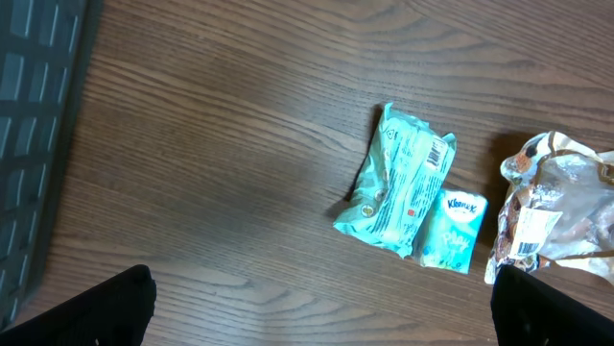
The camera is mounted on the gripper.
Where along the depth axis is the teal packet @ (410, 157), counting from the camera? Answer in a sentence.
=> Its depth is about 272mm.
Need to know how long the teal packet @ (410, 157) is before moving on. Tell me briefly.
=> 122mm.
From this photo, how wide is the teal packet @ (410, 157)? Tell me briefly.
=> 68mm or so.
